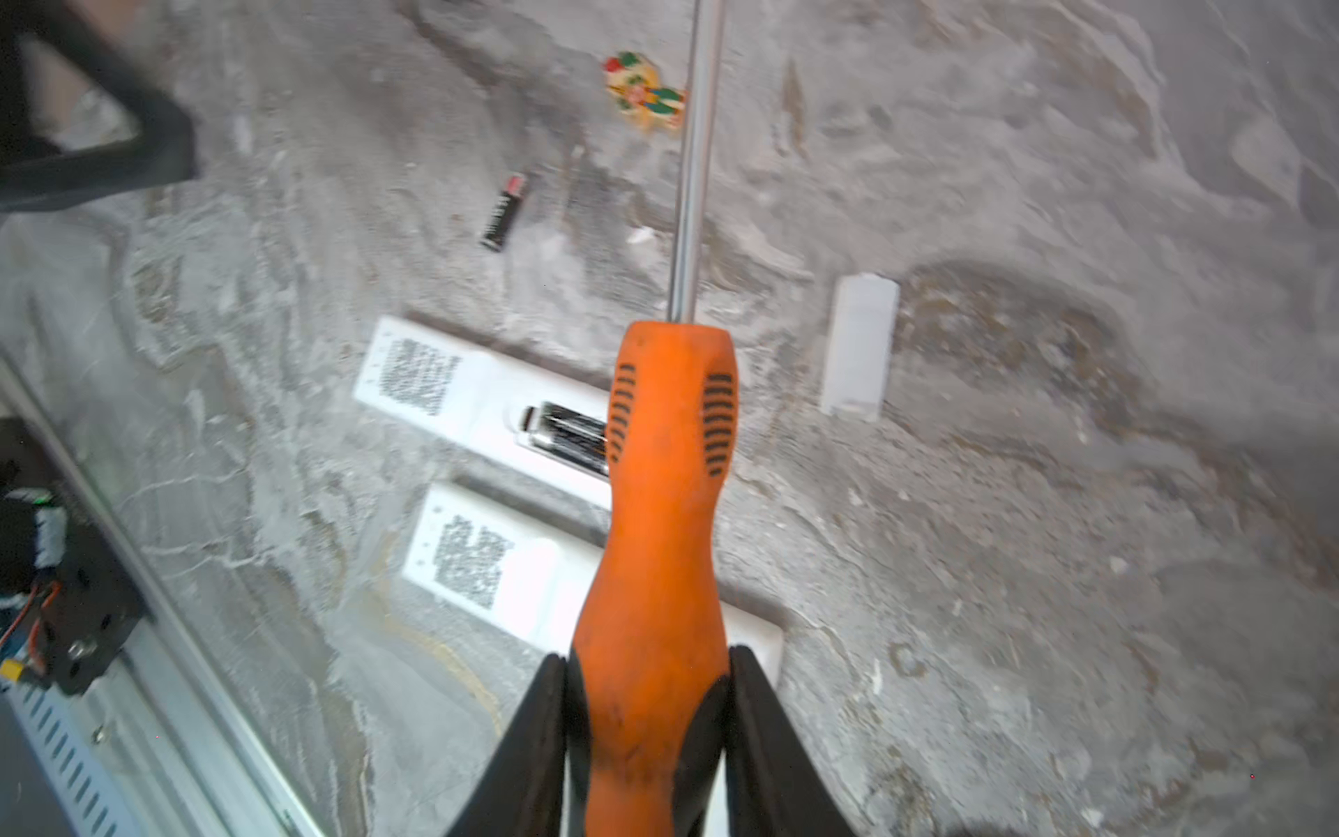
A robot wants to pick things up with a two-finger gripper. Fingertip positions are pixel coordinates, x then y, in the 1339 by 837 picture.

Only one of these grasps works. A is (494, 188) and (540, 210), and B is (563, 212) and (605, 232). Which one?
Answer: A

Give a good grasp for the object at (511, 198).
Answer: [[489, 208], [531, 223]]

